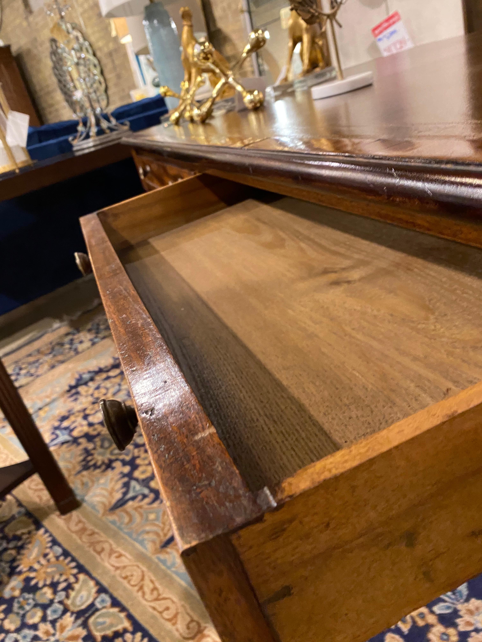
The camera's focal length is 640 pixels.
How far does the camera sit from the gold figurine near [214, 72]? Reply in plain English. The gold figurine near [214, 72] sits 1.22 m from the camera.
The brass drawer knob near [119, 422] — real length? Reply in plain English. At its longest, the brass drawer knob near [119, 422] measures roughly 0.04 m.
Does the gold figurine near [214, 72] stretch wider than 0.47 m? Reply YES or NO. NO
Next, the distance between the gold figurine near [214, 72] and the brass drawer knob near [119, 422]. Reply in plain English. The gold figurine near [214, 72] and the brass drawer knob near [119, 422] are 0.90 m apart.
